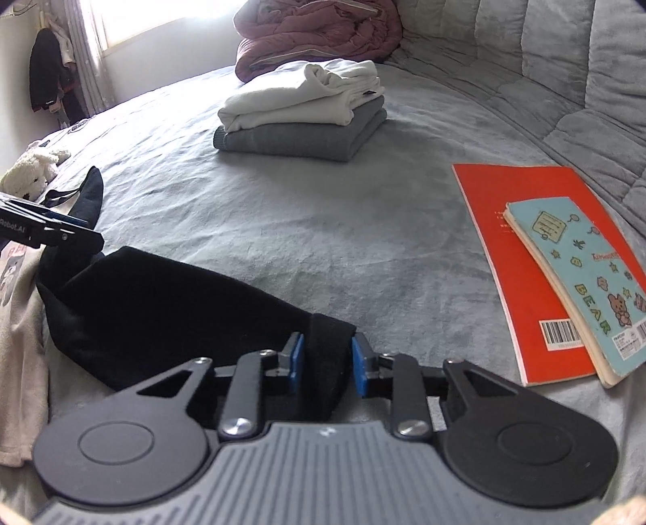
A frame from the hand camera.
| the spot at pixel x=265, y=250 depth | 9 in |
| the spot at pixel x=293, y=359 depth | 4 in |
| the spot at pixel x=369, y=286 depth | 7 in |
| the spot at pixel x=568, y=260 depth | 6 in |
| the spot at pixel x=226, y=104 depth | 13 in |
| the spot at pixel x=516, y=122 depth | 13 in |
